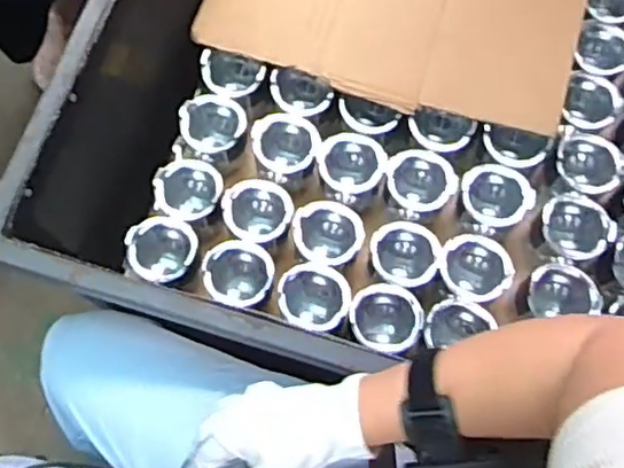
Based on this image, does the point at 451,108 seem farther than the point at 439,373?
Yes

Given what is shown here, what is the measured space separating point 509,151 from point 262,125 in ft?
1.093

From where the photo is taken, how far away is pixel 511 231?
0.916 m

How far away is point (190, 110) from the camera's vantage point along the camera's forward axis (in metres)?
0.904

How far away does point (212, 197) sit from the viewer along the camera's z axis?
0.894m

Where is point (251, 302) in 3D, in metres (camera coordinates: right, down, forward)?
(-0.072, 0.081, 0.813)

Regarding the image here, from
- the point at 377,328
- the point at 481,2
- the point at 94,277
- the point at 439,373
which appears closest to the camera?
the point at 439,373

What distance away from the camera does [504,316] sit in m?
0.931

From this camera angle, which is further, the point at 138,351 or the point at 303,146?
the point at 303,146

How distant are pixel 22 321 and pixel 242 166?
23.61 inches

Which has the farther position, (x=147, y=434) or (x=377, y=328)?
(x=377, y=328)

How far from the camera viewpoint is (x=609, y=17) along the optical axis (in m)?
0.980

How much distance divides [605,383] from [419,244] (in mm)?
481

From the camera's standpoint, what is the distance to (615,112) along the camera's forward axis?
93.1 cm

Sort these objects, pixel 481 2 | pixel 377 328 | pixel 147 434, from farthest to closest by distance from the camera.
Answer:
pixel 481 2 > pixel 377 328 > pixel 147 434

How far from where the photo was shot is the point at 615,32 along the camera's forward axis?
0.980 metres

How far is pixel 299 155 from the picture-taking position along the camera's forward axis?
36.76 inches

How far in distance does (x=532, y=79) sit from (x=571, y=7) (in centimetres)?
11.3

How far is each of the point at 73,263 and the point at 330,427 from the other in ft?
0.964

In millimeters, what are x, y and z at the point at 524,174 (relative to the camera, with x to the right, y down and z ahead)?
(291, -81, 947)

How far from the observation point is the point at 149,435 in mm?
685

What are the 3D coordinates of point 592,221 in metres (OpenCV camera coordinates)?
(0.360, -0.016, 0.894)

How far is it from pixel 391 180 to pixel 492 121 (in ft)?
0.547
